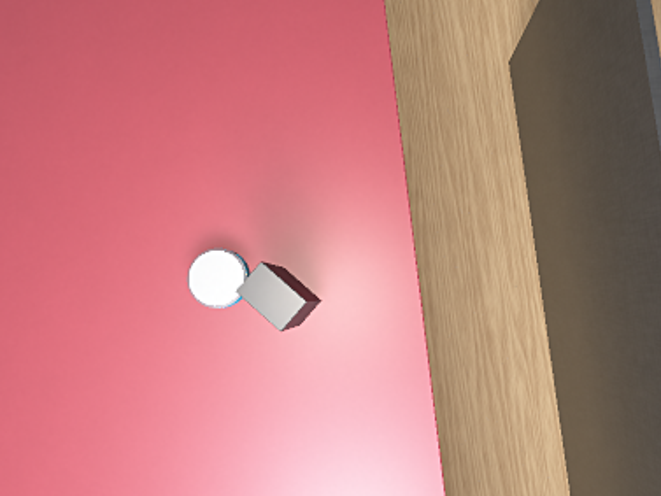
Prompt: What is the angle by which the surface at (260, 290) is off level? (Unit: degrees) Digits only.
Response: 0

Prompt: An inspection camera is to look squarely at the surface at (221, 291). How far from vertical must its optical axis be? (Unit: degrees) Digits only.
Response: 0

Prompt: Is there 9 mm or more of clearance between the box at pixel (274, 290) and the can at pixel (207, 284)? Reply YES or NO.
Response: YES

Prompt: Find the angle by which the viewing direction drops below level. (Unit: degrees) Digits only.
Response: 84

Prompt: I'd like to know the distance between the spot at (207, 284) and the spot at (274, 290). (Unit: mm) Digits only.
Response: 185

